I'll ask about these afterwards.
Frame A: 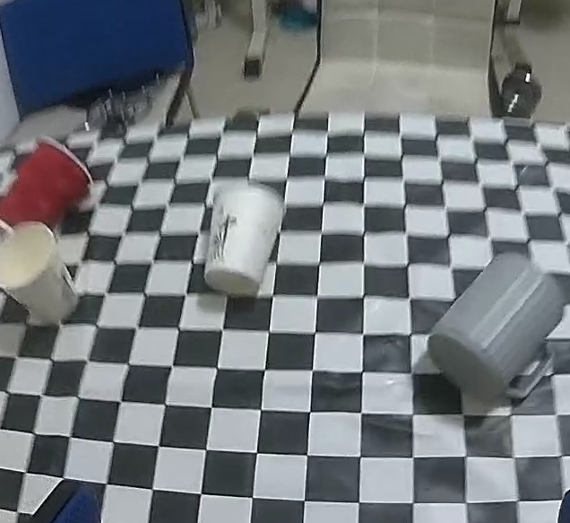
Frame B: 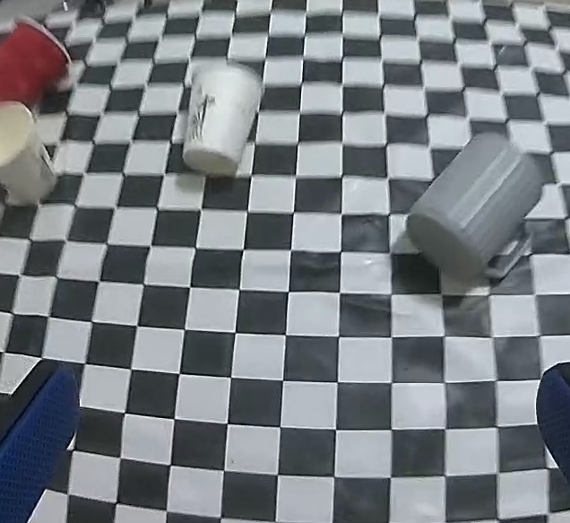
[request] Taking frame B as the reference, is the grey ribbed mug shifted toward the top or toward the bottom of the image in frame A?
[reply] Toward the bottom
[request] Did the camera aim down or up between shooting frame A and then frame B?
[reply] Down
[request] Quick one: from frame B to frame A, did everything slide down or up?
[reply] Down
